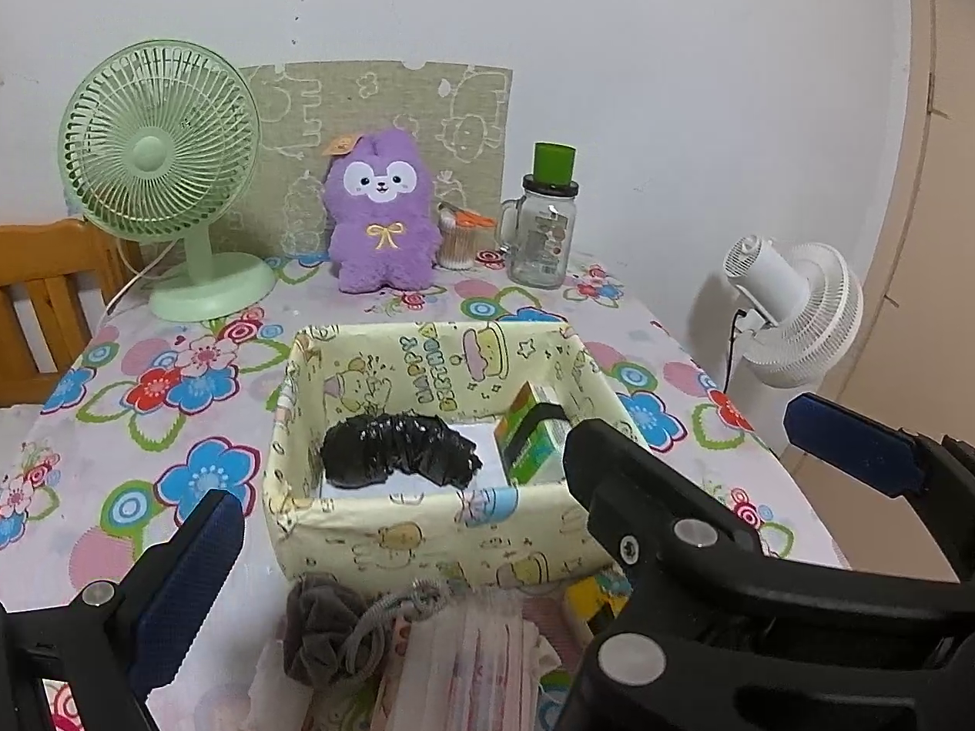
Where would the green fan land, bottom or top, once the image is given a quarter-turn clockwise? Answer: top
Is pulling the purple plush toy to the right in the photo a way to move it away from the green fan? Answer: yes
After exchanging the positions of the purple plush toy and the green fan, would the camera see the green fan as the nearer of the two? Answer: no
